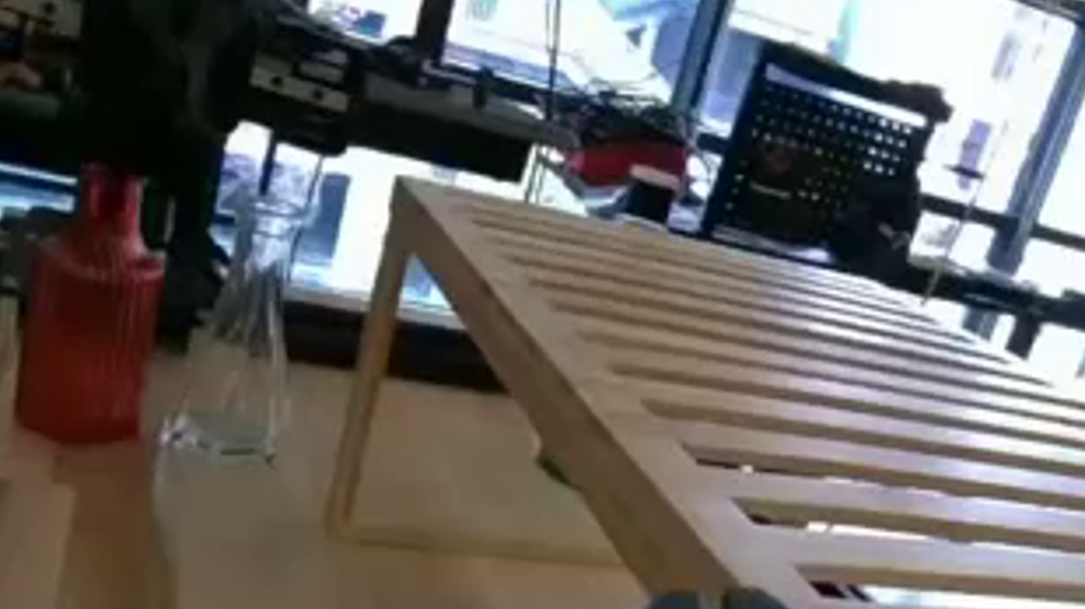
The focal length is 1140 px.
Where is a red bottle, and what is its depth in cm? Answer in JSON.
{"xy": [99, 271], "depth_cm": 52.6}
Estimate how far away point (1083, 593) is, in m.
0.233
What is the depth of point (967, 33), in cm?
423.0
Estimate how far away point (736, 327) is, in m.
0.381
